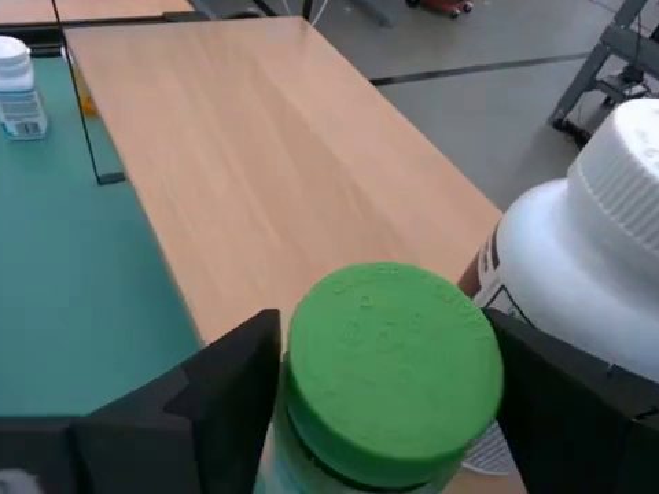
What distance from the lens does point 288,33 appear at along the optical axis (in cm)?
37.6

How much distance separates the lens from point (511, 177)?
202.6 centimetres

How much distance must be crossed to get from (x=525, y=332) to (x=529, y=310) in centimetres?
2.8

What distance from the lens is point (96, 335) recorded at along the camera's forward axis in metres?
0.33

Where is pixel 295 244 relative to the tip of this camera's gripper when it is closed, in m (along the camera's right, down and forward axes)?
(-0.029, -0.020, 0.120)

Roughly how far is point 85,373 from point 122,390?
29mm

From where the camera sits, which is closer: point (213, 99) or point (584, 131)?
point (213, 99)

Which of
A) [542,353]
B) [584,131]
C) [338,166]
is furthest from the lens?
[584,131]

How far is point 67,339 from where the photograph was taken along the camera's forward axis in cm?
32.0

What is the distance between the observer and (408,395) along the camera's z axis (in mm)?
78

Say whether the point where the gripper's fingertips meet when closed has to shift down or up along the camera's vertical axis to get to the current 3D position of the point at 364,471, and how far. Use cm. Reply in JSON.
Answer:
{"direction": "down", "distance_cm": 2.1}

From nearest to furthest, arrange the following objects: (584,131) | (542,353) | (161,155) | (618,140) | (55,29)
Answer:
(542,353) < (618,140) < (161,155) < (55,29) < (584,131)

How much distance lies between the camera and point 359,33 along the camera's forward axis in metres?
2.64

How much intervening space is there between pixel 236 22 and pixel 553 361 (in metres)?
0.38

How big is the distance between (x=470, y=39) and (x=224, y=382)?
10.833 feet

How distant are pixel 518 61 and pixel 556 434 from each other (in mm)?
3247

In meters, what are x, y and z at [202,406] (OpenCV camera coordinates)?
(-0.017, 0.022, 0.061)

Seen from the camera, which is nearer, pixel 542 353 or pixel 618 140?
pixel 542 353

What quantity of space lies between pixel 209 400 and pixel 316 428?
0.02 meters

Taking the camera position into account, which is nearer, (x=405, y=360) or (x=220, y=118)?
(x=405, y=360)

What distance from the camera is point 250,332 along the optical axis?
9.0 cm

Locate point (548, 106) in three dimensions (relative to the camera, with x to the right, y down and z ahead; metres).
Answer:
(1.273, -0.818, 2.557)

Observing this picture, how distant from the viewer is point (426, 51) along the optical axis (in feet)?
8.74

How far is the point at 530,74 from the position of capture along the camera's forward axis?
2779 mm

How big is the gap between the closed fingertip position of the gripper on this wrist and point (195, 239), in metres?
0.14

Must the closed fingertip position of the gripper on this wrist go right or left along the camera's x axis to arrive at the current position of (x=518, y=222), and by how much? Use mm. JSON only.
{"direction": "right", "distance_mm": 41}

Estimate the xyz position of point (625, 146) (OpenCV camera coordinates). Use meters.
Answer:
(0.066, -0.023, 0.098)
